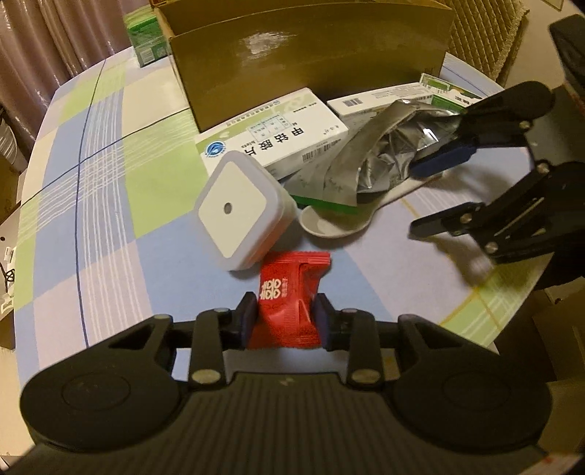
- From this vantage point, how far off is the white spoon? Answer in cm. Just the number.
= 19
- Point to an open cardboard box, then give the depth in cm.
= <310, 73>, 23 centimeters
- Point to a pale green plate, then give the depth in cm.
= Not in view
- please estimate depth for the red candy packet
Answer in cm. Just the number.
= 15
